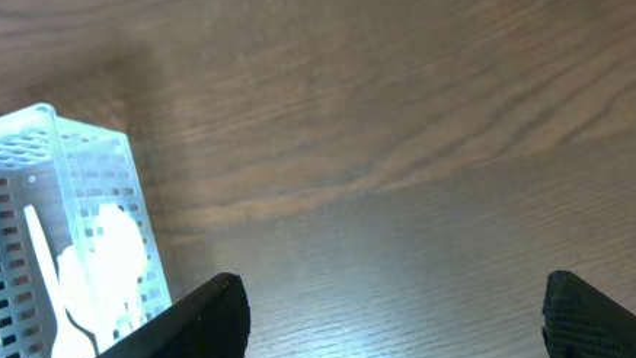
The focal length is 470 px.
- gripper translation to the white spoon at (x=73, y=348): 9.9 inches to the left / 9.3 inches down / 7.7 inches forward.
